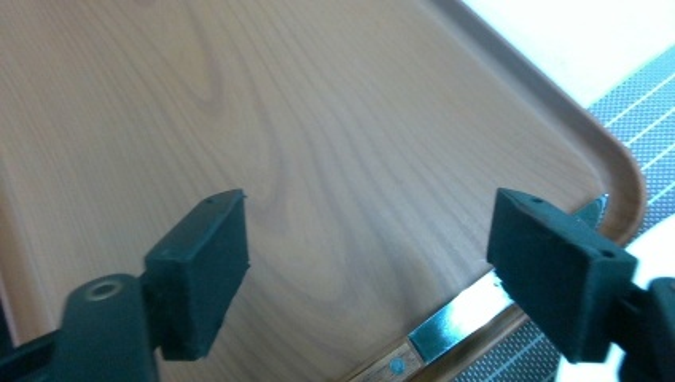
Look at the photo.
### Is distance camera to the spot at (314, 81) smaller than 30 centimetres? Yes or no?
yes

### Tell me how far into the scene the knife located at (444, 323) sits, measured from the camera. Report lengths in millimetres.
144 millimetres

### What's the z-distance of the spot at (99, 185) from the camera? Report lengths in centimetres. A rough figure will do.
18 centimetres

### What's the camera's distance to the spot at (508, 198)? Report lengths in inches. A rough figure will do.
4 inches

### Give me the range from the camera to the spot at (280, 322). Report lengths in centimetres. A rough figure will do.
15 centimetres

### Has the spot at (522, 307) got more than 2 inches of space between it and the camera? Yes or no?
yes

